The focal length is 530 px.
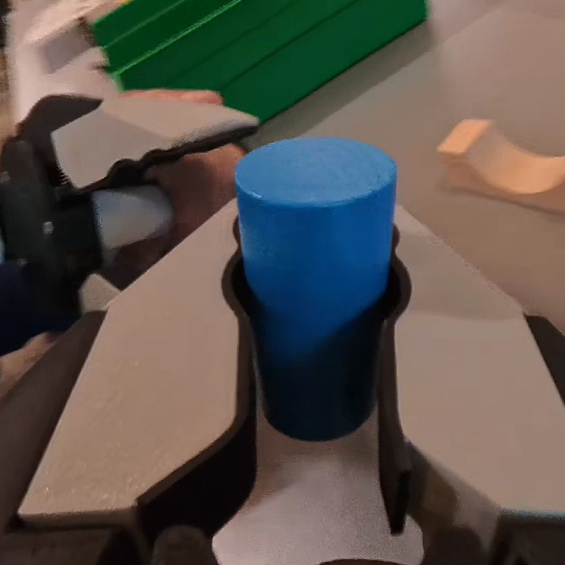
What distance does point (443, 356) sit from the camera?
0.084 meters

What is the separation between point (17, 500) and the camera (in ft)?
0.221

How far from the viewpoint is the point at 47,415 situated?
7.8cm

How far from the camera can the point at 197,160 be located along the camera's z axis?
0.245m

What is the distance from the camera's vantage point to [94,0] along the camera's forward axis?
121.7 cm

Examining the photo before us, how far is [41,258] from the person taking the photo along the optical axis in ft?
0.798

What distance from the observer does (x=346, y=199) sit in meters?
0.085

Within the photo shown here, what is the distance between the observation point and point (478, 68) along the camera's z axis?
38.5cm
